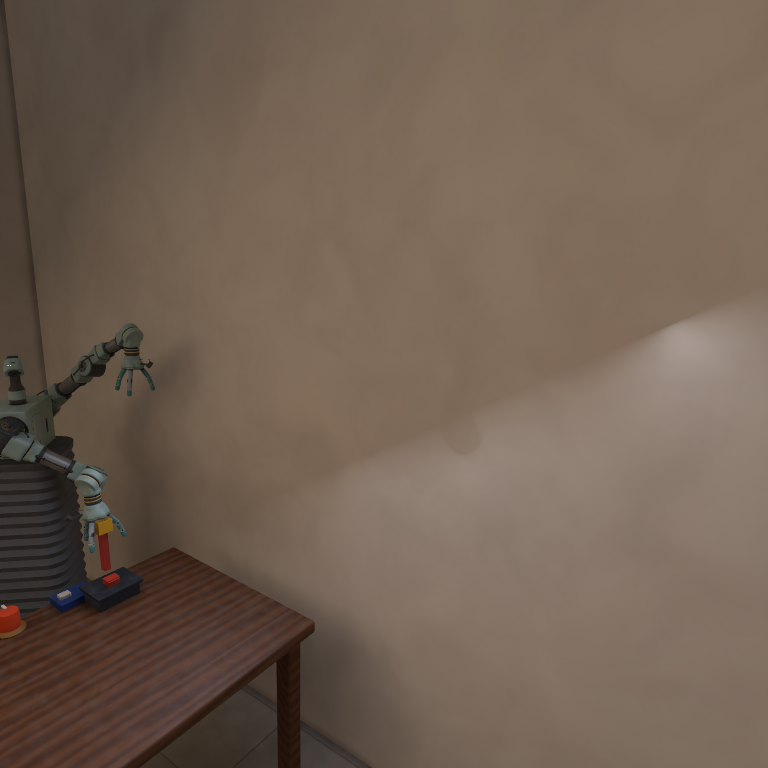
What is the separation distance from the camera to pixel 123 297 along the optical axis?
2823 mm

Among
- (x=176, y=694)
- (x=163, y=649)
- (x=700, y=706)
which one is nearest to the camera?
(x=700, y=706)

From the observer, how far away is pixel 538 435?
1687mm

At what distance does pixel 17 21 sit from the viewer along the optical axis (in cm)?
293.6

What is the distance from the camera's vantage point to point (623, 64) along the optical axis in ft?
4.558

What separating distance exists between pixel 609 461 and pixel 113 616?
181.1 cm

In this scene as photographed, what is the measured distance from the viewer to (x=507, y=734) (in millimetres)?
1945

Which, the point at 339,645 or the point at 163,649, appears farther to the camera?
the point at 339,645

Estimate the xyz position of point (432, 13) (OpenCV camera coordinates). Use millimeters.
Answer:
(140, -1072, 1646)

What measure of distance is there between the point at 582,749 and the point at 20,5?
13.444 feet

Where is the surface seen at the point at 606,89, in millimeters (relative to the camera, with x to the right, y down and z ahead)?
(556, -736, 1420)

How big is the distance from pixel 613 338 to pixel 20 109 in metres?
3.305

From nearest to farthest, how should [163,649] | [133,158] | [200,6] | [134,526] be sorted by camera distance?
[163,649], [200,6], [133,158], [134,526]

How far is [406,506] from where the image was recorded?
202.3cm

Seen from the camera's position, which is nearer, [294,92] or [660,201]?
[660,201]

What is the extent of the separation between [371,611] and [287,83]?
1.975 meters

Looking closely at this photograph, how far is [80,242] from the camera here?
2963mm

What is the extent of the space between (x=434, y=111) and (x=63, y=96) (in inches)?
84.80

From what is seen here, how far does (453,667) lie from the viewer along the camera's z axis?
202.9 centimetres

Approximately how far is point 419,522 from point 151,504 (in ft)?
5.582

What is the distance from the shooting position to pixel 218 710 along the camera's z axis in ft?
8.667

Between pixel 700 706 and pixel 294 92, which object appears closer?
pixel 700 706

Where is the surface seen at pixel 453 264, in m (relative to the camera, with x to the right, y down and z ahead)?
(0.214, -0.367, 1.749)
